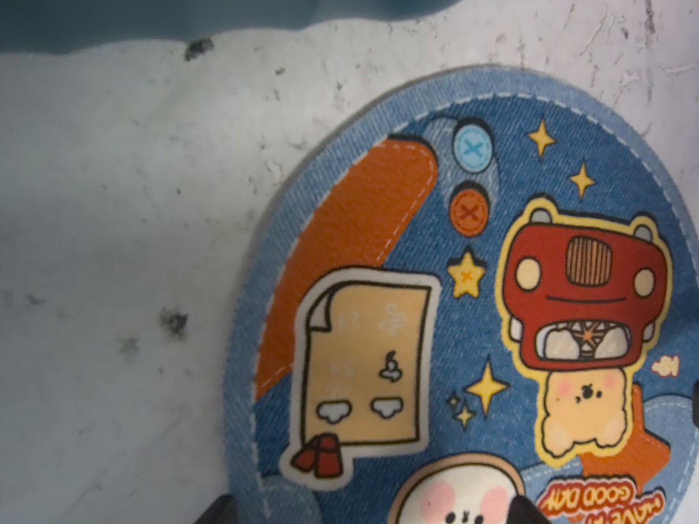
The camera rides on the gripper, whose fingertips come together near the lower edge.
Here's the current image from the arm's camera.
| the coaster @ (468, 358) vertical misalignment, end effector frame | Up: 0.02 m. |
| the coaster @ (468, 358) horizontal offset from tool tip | Right: 0.03 m. |
